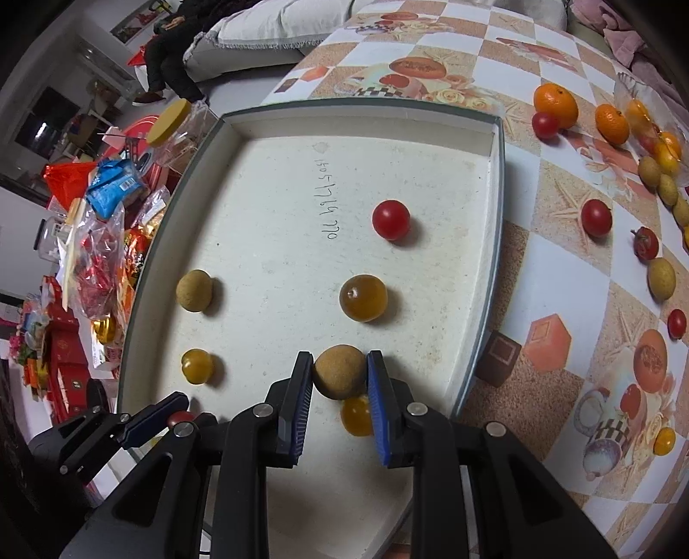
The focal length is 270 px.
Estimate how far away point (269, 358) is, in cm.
14.4
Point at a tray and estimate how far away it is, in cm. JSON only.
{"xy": [247, 218], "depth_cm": 17.0}
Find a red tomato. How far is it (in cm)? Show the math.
Pixel: (391, 214)
Opposite edges: (377, 206), (405, 233)
Size in the image = √((405 − 377)² + (233 − 206)²) = 39 px
Physical size ≈ 1.9 cm
Distance = focal length × physical size ÷ size in the image = 270 × 1.9 ÷ 39 = 13.2 cm
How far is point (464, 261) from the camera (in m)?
0.125
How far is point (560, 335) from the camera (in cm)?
10.2
